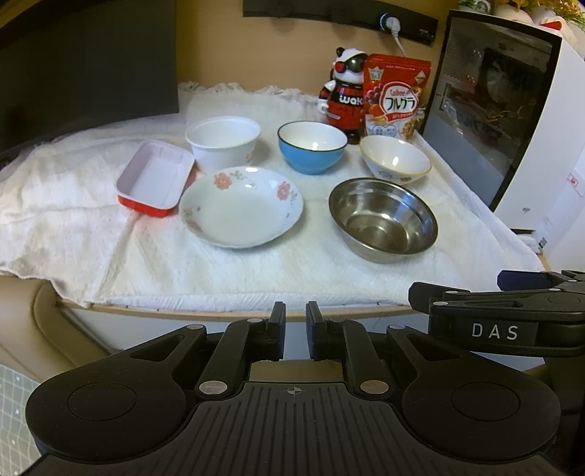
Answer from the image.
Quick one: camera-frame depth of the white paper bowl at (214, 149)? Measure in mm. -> About 444mm.
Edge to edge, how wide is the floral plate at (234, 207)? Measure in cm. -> Roughly 18.7cm.
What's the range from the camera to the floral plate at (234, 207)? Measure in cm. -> It's roughly 44.2cm from the lens.
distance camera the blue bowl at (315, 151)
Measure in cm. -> Looks like 46.8cm.
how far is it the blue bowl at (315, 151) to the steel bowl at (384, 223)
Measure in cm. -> 17.3cm
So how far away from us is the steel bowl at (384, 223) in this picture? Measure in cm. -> Looks like 45.0cm.
